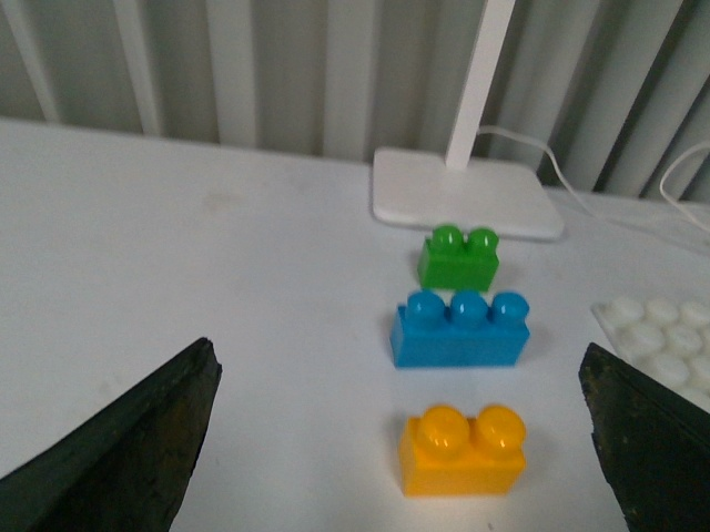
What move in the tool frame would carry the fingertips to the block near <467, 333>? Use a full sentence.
The fingertips will meet the block near <467, 333> after a gripper-frame move of 7.0 cm to the right, 12.8 cm down and 17.2 cm forward.
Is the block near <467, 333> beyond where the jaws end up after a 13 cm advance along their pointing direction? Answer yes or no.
Yes.
